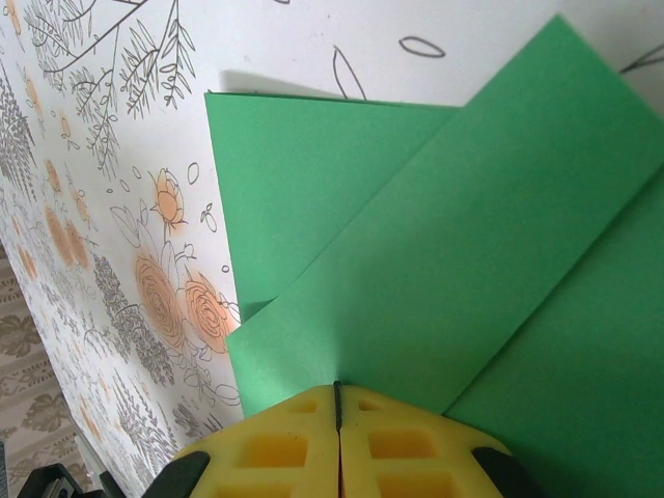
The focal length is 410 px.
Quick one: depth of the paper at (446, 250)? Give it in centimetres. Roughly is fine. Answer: 6
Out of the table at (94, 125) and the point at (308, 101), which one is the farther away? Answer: table at (94, 125)
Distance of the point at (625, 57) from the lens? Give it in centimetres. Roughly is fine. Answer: 4
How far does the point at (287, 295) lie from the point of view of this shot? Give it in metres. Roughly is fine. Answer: 0.09
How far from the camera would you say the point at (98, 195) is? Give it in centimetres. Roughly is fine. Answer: 17
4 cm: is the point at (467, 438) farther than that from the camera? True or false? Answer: True
